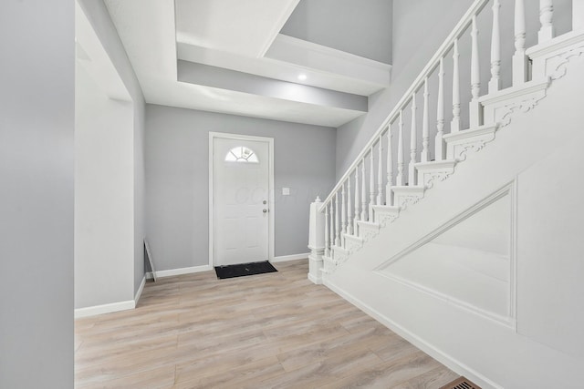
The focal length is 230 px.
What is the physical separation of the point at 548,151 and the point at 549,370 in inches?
43.5

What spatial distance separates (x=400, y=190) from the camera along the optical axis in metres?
1.96

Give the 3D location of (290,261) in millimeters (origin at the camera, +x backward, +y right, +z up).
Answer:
(-4000, -23, -1152)

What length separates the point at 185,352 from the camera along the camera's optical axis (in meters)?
1.77

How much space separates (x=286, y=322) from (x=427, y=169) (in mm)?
1788

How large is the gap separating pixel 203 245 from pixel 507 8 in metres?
4.31

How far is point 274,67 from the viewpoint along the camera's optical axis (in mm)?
2791

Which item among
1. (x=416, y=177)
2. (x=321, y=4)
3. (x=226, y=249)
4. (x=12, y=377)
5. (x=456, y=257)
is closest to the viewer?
(x=12, y=377)

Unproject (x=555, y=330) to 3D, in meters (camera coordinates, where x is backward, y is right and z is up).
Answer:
(-1.17, 1.31, -0.68)

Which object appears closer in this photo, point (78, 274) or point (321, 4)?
point (78, 274)

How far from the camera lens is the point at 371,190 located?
7.36 feet

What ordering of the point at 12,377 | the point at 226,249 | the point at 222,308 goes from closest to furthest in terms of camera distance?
1. the point at 12,377
2. the point at 222,308
3. the point at 226,249

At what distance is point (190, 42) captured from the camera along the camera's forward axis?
2330 millimetres

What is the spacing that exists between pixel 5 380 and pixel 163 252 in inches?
114

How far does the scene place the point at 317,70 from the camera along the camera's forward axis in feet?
9.29

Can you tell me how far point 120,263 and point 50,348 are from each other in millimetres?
1756

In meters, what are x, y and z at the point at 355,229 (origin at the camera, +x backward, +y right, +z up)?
(-2.50, 0.68, -0.37)

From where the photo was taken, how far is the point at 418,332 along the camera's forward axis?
1.83 meters

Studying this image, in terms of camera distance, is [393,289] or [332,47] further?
[332,47]

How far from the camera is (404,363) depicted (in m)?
1.65

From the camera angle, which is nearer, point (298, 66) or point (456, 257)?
point (456, 257)

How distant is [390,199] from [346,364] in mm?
1326

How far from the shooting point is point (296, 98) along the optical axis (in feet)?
10.2
